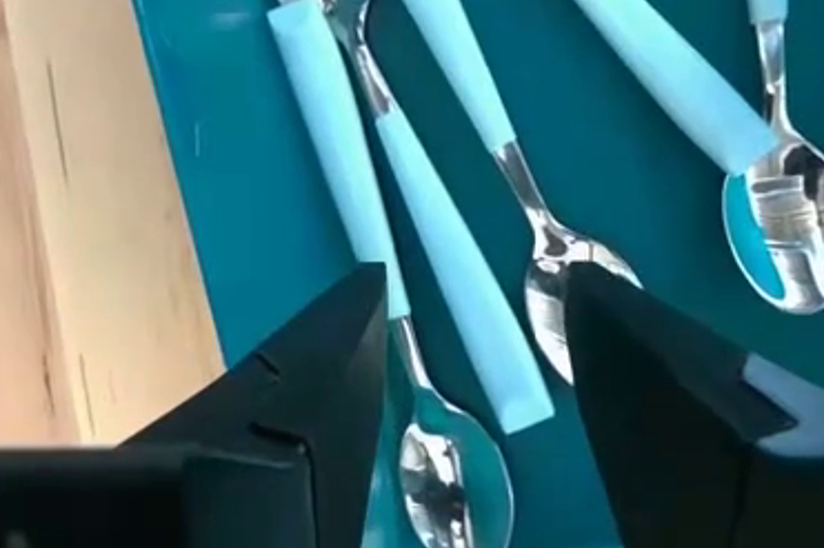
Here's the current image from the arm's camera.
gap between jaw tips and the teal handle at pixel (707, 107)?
3.7 inches
